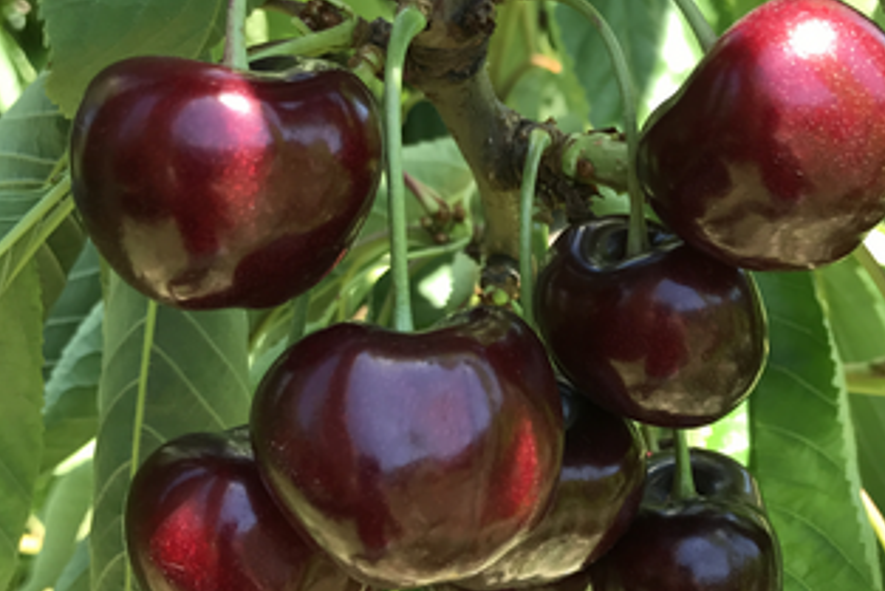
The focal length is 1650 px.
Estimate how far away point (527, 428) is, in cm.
15.2
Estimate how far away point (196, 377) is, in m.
0.219
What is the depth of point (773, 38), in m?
0.153
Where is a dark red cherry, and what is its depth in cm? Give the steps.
Pixel: (414, 445)
Endpoints: (255, 451), (561, 436)
Apparent size = √((561 - 255)² + (451 - 436)²) = 306 px
Real size ≈ 2.8 cm
Distance = focal length · real size / apparent size = 1650 · 2.8 / 306 = 15.1 cm
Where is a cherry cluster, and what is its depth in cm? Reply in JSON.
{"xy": [487, 385], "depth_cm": 15.0}
